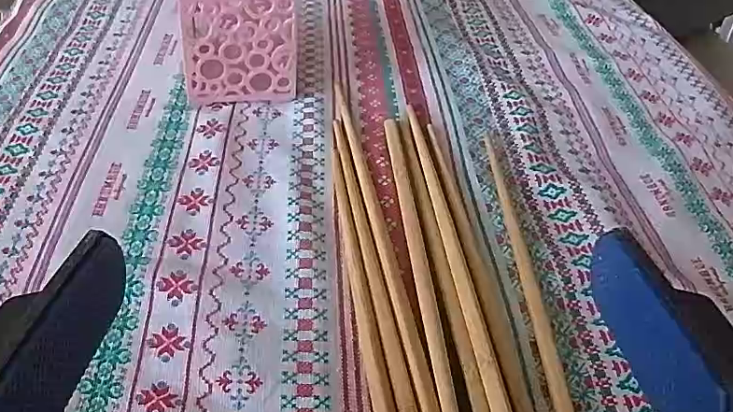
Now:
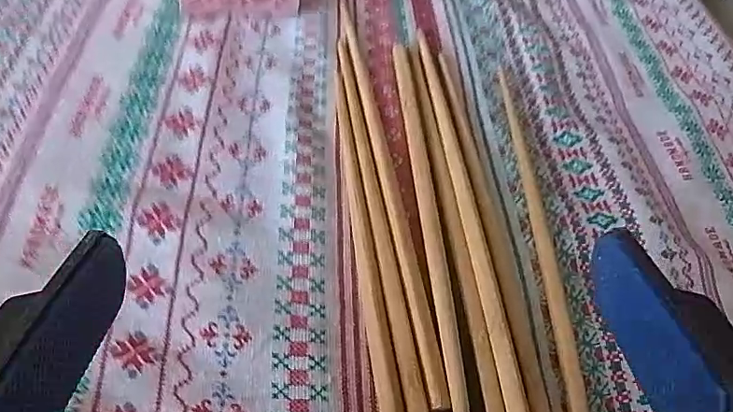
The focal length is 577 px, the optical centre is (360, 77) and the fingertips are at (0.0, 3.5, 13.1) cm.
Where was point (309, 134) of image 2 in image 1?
[310, 205]
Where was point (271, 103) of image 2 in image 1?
[274, 179]
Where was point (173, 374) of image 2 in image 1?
out of view
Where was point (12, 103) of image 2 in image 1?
[39, 188]
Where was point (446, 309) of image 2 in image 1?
[439, 349]
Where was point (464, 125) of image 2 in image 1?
[452, 187]
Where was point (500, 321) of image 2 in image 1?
[490, 358]
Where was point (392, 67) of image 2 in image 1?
[384, 140]
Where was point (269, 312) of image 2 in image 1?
[277, 360]
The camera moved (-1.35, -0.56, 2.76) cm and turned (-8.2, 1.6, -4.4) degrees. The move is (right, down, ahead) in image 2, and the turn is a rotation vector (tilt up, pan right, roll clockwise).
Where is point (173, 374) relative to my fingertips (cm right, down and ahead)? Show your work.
Same point in image 1: out of view, so can't triangulate
Depth: about 16.7 cm
Right of the camera: about -6.3 cm
Down from the camera: about 9.9 cm
Offset = (right, down, depth) - fingertips = (-6.3, 9.9, 16.7) - (0.0, 3.5, 13.1) = (-6.3, 6.4, 3.6) cm
If I closed now, would that point be between the fingertips? no
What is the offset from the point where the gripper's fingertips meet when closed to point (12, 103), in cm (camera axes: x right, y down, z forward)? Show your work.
Same point in image 1: (39, 188)
Lens distortion: too large to triangulate
Depth: about 24.1 cm
Right of the camera: about -16.8 cm
Down from the camera: about 1.2 cm
Offset = (right, down, depth) - fingertips = (-16.8, 1.2, 24.1) - (0.0, 3.5, 13.1) = (-16.8, -2.3, 11.0) cm
If I closed now, would that point be between the fingertips? no
